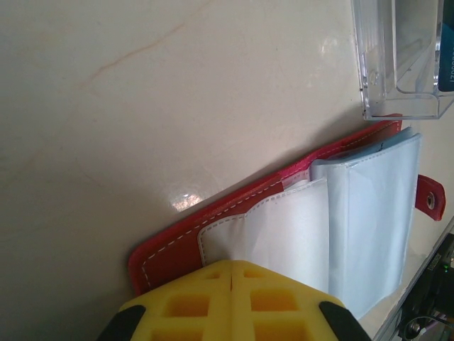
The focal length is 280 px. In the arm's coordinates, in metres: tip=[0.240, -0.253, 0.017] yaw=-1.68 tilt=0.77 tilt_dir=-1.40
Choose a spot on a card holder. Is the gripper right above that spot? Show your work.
Card holder: pixel (213, 234)
Where the gripper would land: (225, 269)
Offset right in the picture: about -0.008 m
Offset up in the picture: about 0.018 m
Picture right, in the arm's axes = (cos(yaw), sin(yaw)) = (cos(-1.68), sin(-1.68)) = (-0.109, -0.994)
Picture up, in the arm's axes = (-sin(yaw), cos(yaw)) = (0.994, -0.109)
Move = offset right * picture right + offset up * picture up = -0.008 * (-0.109, -0.994) + 0.018 * (0.994, -0.109) = (0.019, 0.006) m
New position = tip + move = (0.240, -0.253) + (0.019, 0.006) = (0.259, -0.247) m
Distance to move = sqrt(0.019^2 + 0.006^2) = 0.01992 m
Lined up (within 0.02 m)? 0.01992 < 0.02, so yes
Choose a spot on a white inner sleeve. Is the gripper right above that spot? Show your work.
White inner sleeve: pixel (284, 234)
Where the gripper would land: (225, 269)
Offset right in the picture: about 0.021 m
Offset up in the picture: about 0.009 m
Picture right, in the arm's axes = (cos(yaw), sin(yaw)) = (cos(-1.68), sin(-1.68)) = (-0.109, -0.994)
Picture up, in the arm's axes = (-sin(yaw), cos(yaw)) = (0.994, -0.109)
Move = offset right * picture right + offset up * picture up = 0.021 * (-0.109, -0.994) + 0.009 * (0.994, -0.109) = (0.007, -0.022) m
New position = tip + move = (0.240, -0.253) + (0.007, -0.022) = (0.247, -0.275) m
Distance to move = sqrt(0.007^2 + (-0.022)^2) = 0.023 m
Lined up (within 0.02 m)? 0.023 >= 0.02, so no
